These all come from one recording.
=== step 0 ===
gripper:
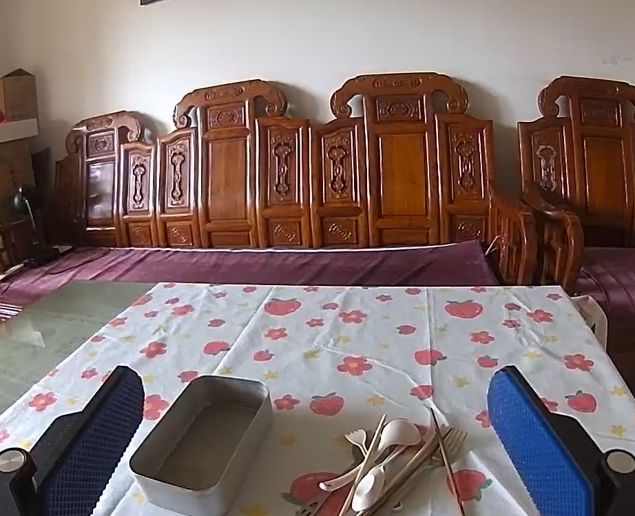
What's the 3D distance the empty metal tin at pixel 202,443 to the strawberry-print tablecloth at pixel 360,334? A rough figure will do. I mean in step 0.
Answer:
A string stretched from the empty metal tin at pixel 202,443 to the strawberry-print tablecloth at pixel 360,334 would measure 0.4 m.
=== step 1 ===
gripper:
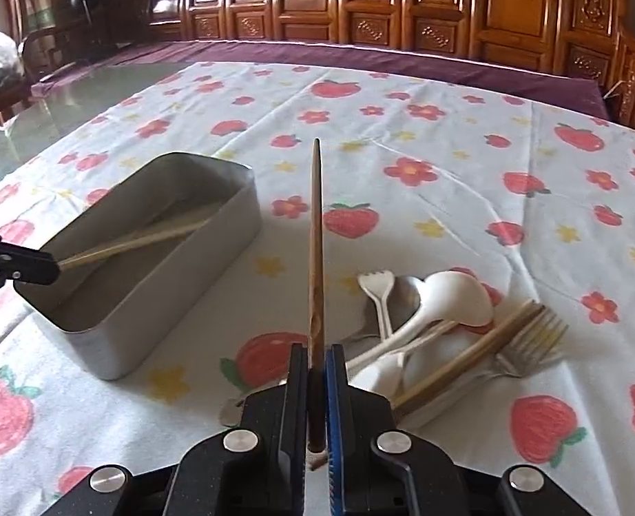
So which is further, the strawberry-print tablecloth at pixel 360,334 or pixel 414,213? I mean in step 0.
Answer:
Between the strawberry-print tablecloth at pixel 360,334 and pixel 414,213, the one lying at greater depth is pixel 414,213.
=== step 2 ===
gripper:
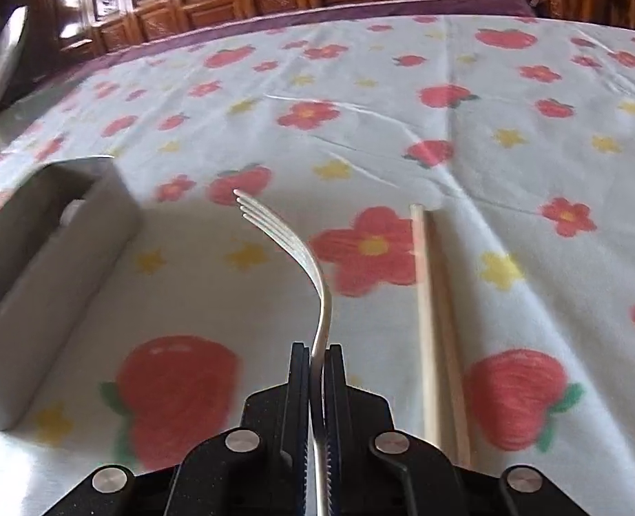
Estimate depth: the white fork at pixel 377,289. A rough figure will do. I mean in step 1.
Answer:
The camera is separated from the white fork at pixel 377,289 by 0.3 m.
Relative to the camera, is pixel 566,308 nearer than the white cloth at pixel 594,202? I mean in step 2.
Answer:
Yes
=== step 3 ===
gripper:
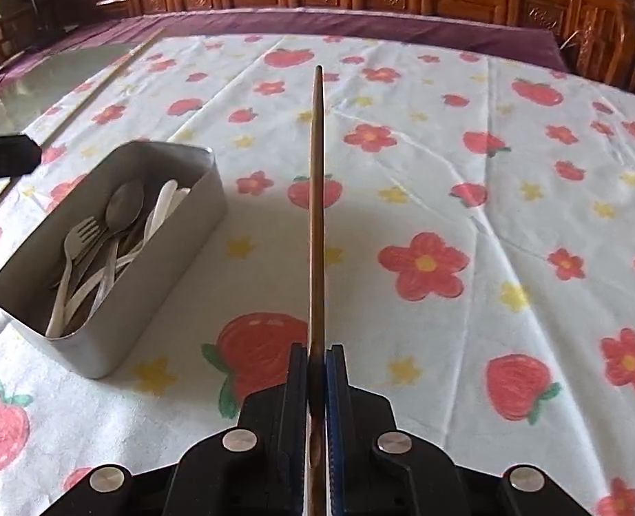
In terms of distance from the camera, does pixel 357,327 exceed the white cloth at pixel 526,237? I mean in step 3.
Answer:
No
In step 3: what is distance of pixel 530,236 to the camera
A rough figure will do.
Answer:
Pixel 530,236 is at a depth of 0.3 m.
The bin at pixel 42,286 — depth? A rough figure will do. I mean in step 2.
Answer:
Looking through the camera, the bin at pixel 42,286 is about 0.2 m away.
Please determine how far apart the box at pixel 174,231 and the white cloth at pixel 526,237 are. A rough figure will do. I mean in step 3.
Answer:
The real-world distance between the box at pixel 174,231 and the white cloth at pixel 526,237 is approximately 0.3 m.
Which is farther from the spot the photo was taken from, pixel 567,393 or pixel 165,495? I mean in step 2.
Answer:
Between pixel 567,393 and pixel 165,495, the greater distance from the camera belongs to pixel 567,393.
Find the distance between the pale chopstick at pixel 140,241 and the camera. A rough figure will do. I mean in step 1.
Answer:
The z-distance from the camera to the pale chopstick at pixel 140,241 is 0.4 m.
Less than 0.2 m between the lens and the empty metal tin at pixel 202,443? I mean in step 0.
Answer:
No
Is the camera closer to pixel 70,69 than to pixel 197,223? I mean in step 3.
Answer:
No
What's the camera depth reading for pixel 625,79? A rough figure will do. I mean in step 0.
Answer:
The distance between the lens and pixel 625,79 is 1.3 m.
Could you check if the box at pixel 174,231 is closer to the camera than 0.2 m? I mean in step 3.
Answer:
No
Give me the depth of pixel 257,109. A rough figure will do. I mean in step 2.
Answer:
From the lens, pixel 257,109 is about 0.4 m away.
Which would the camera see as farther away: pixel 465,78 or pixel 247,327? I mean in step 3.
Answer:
Of pixel 465,78 and pixel 247,327, the more distant from the viewpoint is pixel 465,78.
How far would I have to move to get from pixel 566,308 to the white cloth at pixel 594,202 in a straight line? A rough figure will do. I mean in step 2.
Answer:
The actual distance between pixel 566,308 and the white cloth at pixel 594,202 is close to 0.1 m.
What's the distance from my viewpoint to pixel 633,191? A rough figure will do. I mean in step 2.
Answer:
The depth at pixel 633,191 is 0.2 m.
